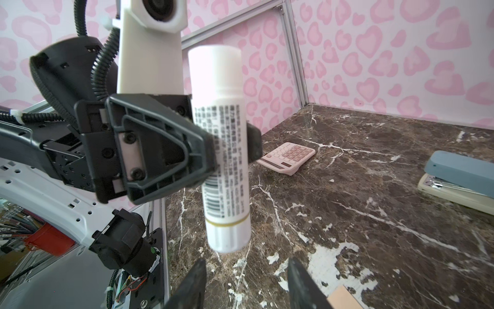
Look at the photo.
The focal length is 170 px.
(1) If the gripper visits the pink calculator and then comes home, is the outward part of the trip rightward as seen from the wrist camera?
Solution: Yes
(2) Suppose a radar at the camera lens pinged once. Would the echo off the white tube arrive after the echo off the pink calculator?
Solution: No
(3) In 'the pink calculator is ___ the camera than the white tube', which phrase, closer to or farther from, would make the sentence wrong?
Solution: Closer to
